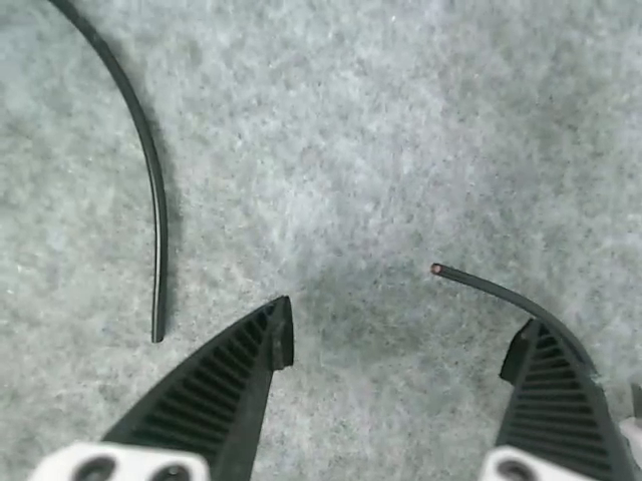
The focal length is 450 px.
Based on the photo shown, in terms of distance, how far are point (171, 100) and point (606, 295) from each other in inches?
6.00

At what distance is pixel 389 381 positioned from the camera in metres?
0.146

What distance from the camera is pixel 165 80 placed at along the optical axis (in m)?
0.128

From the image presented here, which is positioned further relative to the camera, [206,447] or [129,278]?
[129,278]

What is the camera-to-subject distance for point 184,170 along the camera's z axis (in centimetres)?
13.1

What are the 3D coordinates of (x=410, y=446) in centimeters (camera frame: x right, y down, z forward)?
(2.6, 6.8, 14.9)

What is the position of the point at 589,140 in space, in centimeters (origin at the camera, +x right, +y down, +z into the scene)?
(8.4, -3.3, 14.8)

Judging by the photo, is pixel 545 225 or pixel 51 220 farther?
pixel 545 225

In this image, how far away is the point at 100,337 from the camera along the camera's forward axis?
13.3cm

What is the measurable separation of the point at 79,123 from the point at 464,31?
11.6 cm

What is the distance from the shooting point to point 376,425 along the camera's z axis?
0.147m

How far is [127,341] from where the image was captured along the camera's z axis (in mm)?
134

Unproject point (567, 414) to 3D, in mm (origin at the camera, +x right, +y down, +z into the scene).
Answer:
(46, 34, 88)

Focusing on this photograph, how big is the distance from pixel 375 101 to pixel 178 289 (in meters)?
0.082

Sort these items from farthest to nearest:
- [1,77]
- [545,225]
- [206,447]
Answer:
[545,225] → [1,77] → [206,447]

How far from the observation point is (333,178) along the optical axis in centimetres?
13.7

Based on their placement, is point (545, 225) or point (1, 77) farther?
point (545, 225)

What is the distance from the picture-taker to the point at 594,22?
5.68 inches

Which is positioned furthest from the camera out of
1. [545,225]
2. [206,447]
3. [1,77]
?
[545,225]

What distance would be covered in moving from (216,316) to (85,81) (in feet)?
0.246

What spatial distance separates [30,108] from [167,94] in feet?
0.119

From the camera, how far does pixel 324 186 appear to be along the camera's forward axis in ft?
0.449

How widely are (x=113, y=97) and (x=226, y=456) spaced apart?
10.0 cm
